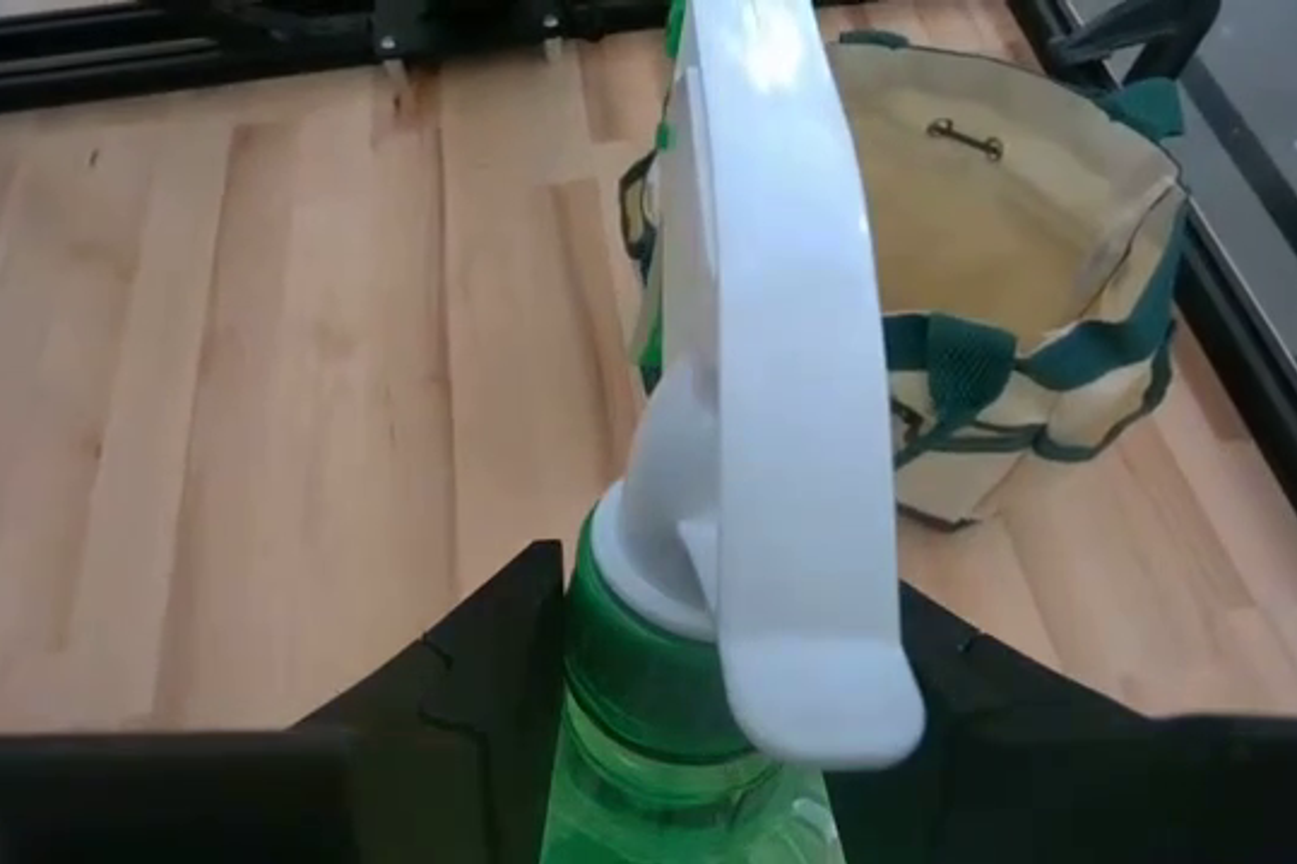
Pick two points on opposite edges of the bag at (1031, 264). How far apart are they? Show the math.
True size ≈ 15.9 cm
Opposite edges: (1001, 60), (1063, 469)
Size in the image = √((1063 − 1001)² + (469 − 60)²) = 414 px
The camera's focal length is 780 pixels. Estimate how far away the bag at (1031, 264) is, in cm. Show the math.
Distance from the camera = focal length × true size ÷ size in the image = 780 × 15.9 ÷ 414 = 30.0 cm
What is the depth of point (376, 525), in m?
0.377
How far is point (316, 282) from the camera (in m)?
0.447
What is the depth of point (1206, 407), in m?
0.384
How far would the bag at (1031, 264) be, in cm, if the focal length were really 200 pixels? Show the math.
Distance from the camera = focal length × true size ÷ size in the image = 200 × 15.9 ÷ 414 = 7.7 cm
